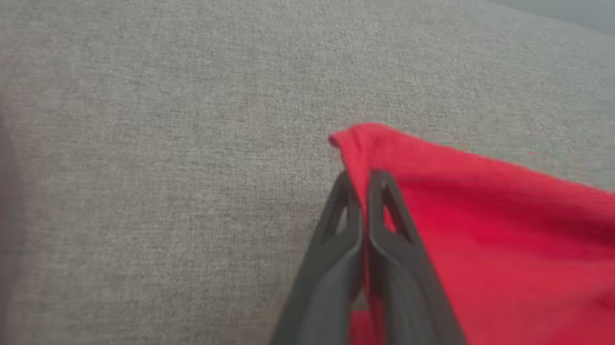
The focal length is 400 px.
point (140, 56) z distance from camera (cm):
18.1
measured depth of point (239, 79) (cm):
18.5
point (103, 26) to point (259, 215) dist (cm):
11.4
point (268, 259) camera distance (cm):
14.3
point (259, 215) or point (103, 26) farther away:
point (103, 26)
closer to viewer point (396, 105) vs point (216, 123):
point (216, 123)
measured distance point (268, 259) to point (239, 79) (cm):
8.5
